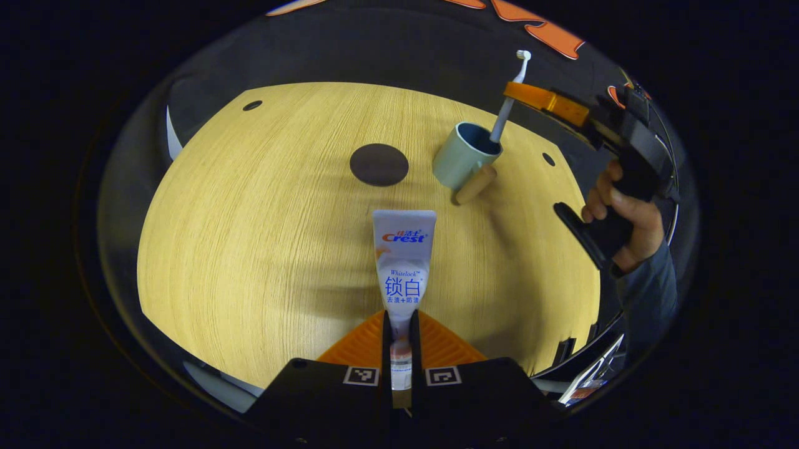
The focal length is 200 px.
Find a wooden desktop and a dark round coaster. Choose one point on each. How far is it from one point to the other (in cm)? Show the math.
Wooden desktop: at (249, 237), depth ≈ 26.5 cm
Dark round coaster: at (379, 165), depth ≈ 36.2 cm
Difference across the image ≈ 25.9 cm
Depth difference = 36.2 − 26.5 = 9.7 cm
Straight-line distance = √(difference across the image² + depth difference²) = √(25.9² + 9.7²) = 27.7 cm
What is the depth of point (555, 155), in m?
0.57
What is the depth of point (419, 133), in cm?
42.4
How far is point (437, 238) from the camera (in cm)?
32.5
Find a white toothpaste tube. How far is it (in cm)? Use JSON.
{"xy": [402, 262], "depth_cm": 13.2}
